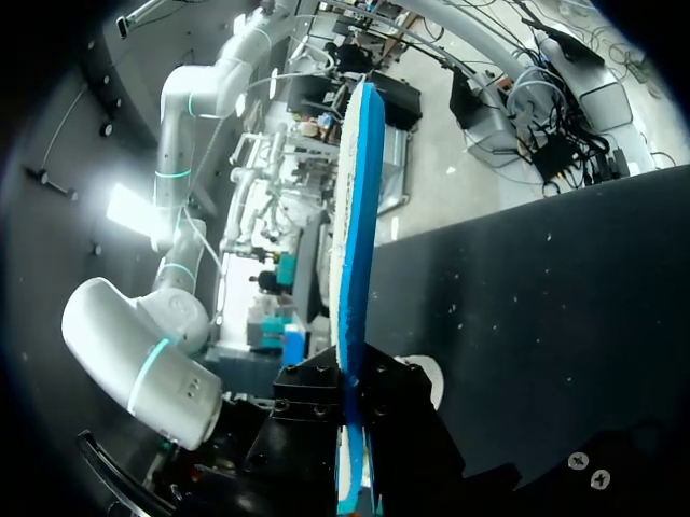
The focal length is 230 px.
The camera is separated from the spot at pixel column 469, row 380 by 20cm.
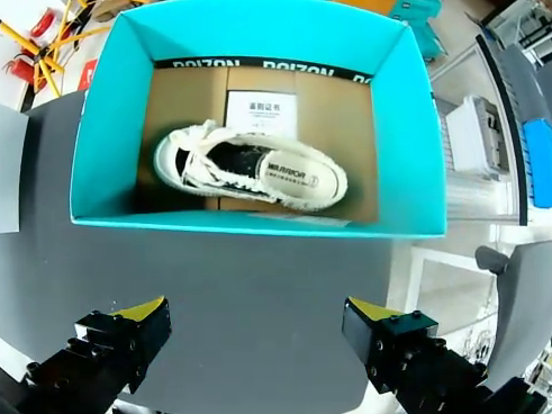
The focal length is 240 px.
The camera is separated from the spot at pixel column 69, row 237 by 32cm.
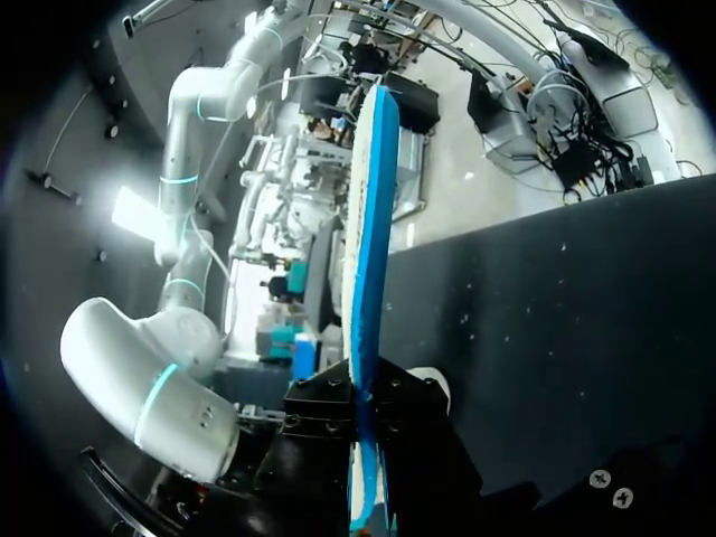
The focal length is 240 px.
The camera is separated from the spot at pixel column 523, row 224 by 19cm.
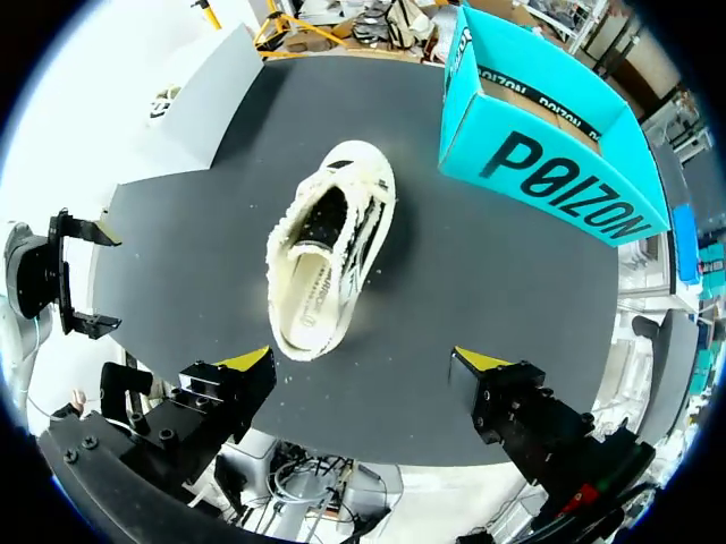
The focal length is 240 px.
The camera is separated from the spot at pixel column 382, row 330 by 28cm.
